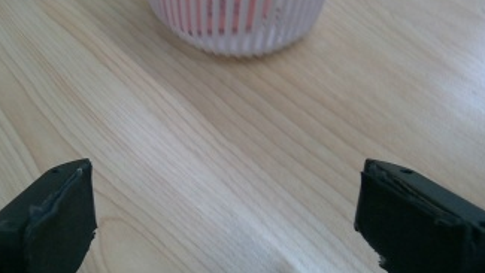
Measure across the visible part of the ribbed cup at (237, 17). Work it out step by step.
Real span ≈ 9.9 cm
Opposite edges: (157, 17), (317, 17)
Span in pixels = 317 - 157 = 160 px
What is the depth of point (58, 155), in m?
0.175
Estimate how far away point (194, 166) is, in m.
0.169
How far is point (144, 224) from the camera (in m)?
0.154
